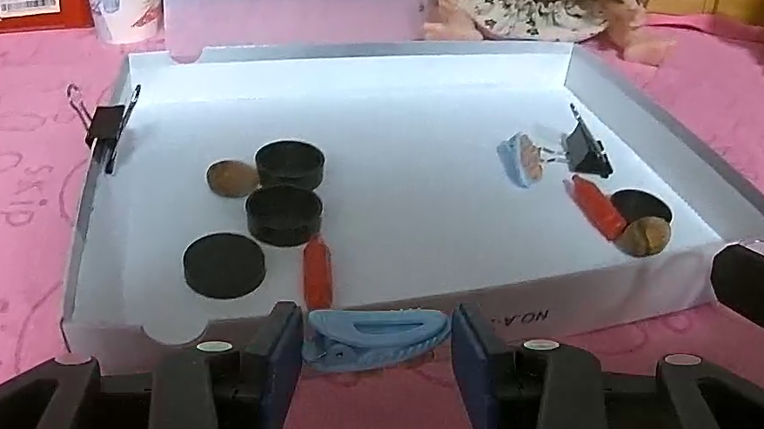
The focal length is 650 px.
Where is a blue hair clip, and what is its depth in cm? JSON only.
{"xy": [343, 341], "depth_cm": 15.5}
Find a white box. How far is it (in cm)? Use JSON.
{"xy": [425, 223], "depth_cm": 29.9}
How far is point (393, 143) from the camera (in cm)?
35.8
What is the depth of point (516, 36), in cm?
51.2
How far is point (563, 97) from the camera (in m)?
0.43
